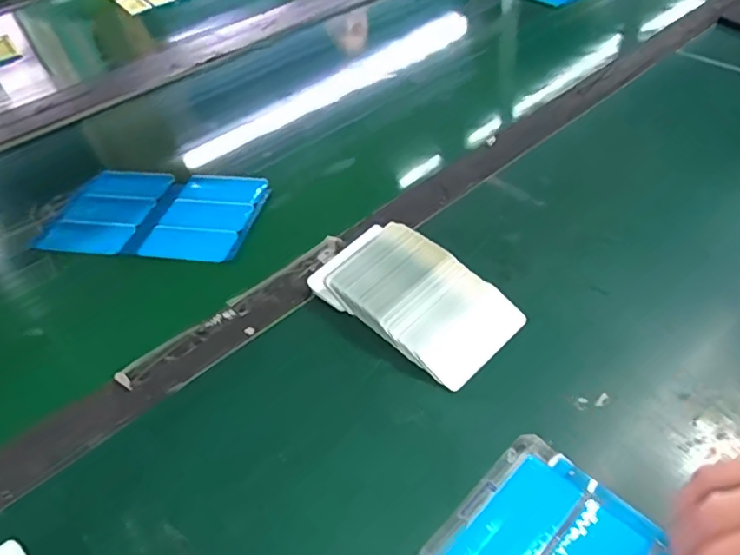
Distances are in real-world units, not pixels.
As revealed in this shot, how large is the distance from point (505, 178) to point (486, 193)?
28 millimetres

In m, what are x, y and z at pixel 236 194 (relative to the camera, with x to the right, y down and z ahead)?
(-0.129, -0.081, 0.557)

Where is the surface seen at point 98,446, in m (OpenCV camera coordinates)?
(-0.173, 0.110, 0.366)

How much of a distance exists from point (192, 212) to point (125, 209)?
0.224 ft

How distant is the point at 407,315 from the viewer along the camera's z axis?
38.6cm

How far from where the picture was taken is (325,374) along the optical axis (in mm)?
387

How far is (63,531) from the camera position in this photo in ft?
1.066

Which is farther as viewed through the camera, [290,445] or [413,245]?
[413,245]

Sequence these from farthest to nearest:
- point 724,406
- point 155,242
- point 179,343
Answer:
point 155,242 → point 179,343 → point 724,406

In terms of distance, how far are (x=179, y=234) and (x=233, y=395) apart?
20.2 centimetres

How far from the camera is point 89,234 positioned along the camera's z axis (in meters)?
0.539

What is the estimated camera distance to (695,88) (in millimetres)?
610

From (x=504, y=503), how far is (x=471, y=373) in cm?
9.8

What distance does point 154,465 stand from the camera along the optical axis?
35.0 cm

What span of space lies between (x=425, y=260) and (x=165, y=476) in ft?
0.748

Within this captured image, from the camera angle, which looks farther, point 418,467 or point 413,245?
point 413,245

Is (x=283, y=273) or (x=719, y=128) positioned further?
(x=719, y=128)

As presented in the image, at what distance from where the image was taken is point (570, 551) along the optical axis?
26.6cm

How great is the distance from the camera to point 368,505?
32.3 centimetres

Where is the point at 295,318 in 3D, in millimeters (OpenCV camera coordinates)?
(-55, 32, 426)

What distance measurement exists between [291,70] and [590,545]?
6.794 feet

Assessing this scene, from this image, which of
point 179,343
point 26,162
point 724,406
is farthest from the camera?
point 26,162

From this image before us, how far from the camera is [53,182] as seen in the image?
7.661 ft
